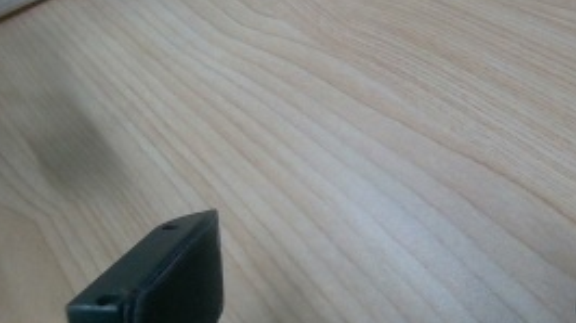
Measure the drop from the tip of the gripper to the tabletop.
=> 0.7 inches
